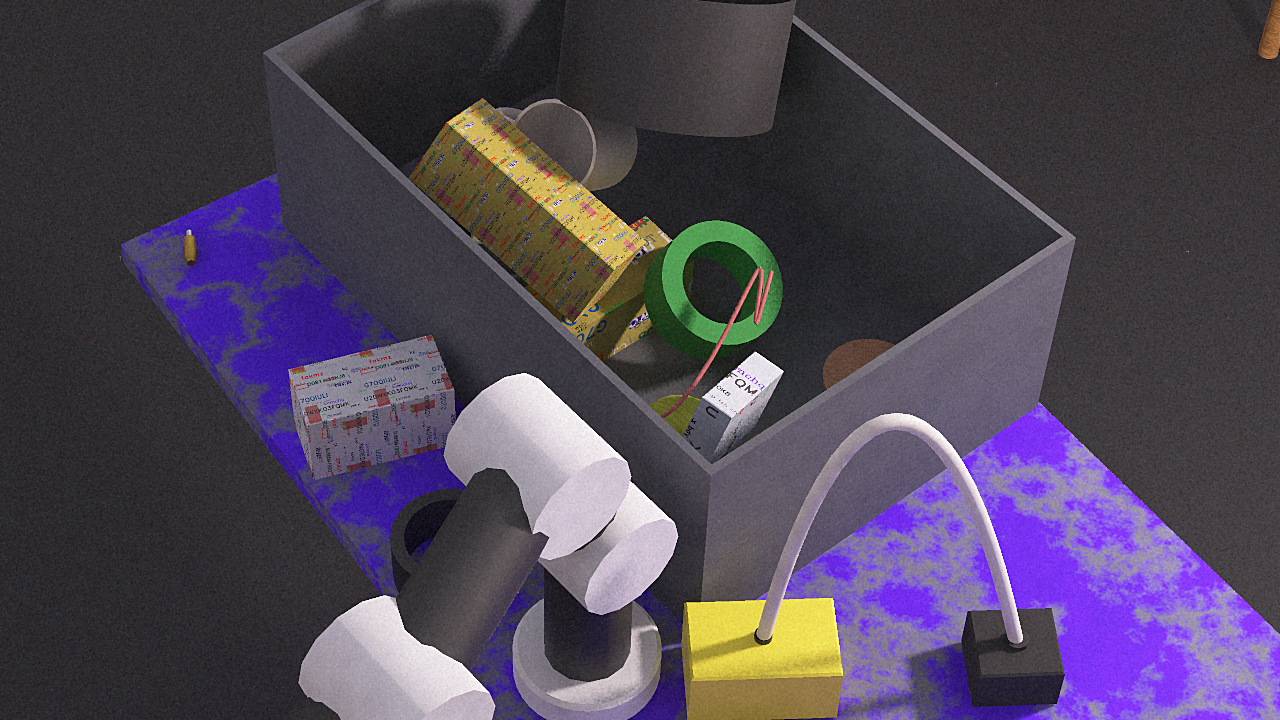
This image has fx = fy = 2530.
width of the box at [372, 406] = 0.1 m
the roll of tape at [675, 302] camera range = 2.2 m
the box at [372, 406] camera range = 2.1 m
